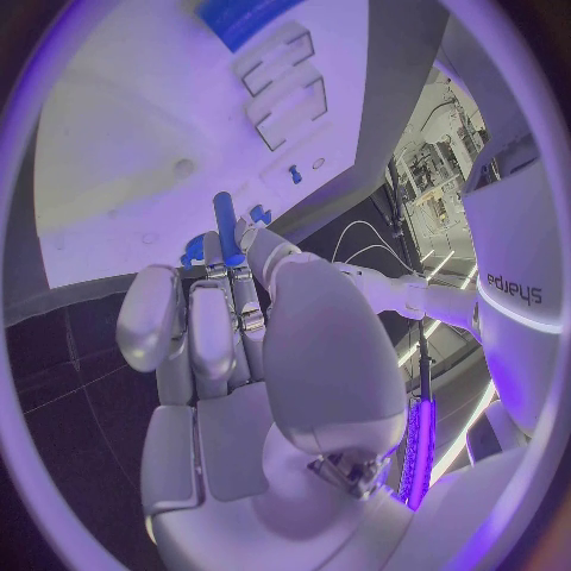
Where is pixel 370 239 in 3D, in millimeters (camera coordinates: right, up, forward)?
(422, 168, 669)

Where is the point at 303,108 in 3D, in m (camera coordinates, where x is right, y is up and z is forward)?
(0.022, 0.127, 0.111)

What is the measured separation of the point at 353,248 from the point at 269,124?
0.670 m

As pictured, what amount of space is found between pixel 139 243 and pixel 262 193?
192 millimetres

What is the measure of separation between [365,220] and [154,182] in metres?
0.779

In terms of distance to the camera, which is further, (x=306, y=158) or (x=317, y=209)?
(x=317, y=209)

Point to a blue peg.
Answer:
(225, 227)

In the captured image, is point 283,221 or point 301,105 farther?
point 283,221

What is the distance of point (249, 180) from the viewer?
0.645 ft

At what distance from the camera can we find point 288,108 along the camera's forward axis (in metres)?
0.106

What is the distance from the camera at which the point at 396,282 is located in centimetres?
40.1

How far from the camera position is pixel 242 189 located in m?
0.206

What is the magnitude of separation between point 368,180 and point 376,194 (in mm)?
317

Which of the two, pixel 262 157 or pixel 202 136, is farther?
pixel 262 157

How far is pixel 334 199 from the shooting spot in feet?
1.472

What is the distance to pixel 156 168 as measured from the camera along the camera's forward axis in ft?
0.346

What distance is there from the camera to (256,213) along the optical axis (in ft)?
0.842

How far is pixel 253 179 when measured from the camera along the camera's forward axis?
0.654 ft
